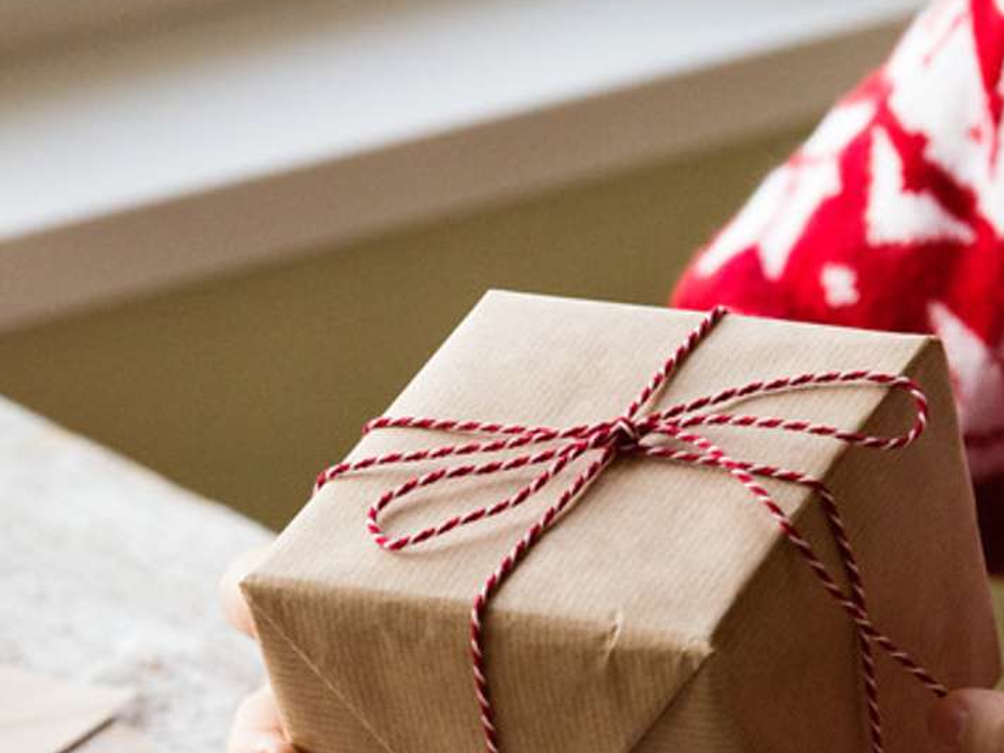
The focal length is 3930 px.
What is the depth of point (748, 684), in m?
0.735
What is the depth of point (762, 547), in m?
0.739
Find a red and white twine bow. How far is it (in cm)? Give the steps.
Location: (654, 443)
Endpoints: (320, 485), (841, 522)
Apparent size = sqrt((841 - 320)^2 + (522 - 485)^2) = 522 px
Physical size: about 10.3 cm
Depth = focal length * physical size / apparent size = 3930 * 10.3 / 522 = 77.5 cm
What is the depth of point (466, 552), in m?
0.753
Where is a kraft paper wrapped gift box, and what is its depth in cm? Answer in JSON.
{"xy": [631, 642], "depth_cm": 72.8}
